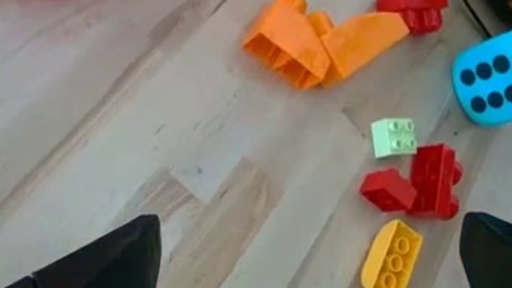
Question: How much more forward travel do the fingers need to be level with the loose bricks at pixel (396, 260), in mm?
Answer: 245 mm

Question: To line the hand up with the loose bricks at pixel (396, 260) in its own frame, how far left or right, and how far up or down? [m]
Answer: 0.091 m to the right, then 0.165 m down

